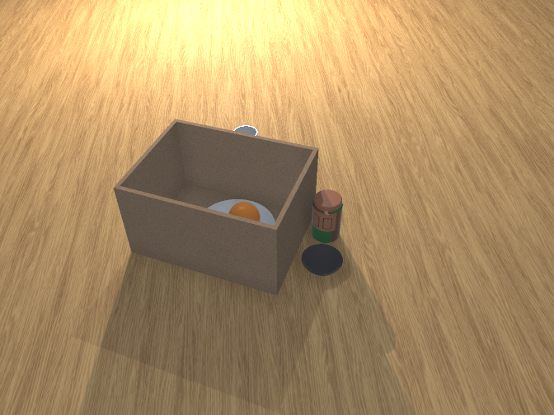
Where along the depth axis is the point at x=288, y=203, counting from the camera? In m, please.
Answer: 1.16
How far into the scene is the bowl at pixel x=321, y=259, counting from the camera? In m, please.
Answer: 1.33
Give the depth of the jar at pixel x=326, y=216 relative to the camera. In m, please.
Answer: 1.30
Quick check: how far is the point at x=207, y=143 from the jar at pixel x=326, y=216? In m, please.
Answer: 0.38
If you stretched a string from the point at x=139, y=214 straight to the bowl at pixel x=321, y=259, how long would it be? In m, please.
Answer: 0.46
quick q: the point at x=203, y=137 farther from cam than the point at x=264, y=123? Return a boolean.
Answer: false
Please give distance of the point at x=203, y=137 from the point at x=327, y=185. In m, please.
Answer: 0.39
